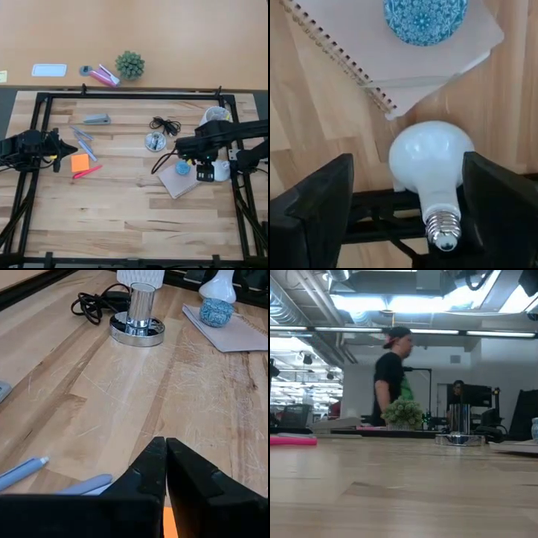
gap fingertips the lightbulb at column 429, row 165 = 15 cm
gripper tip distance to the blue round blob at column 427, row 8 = 13 cm
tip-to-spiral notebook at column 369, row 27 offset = left: 2 cm, up: 5 cm, forward: 15 cm
